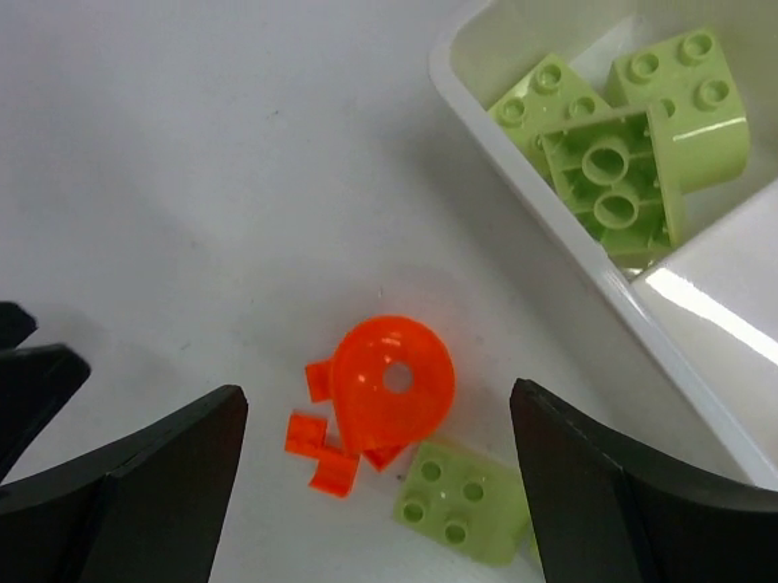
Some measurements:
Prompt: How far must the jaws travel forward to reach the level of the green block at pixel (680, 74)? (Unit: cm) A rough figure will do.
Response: 9

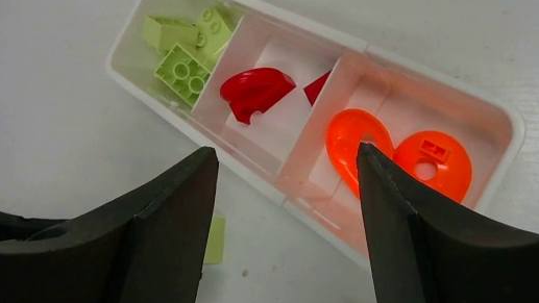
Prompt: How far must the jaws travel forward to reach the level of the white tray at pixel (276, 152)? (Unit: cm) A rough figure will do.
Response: 8

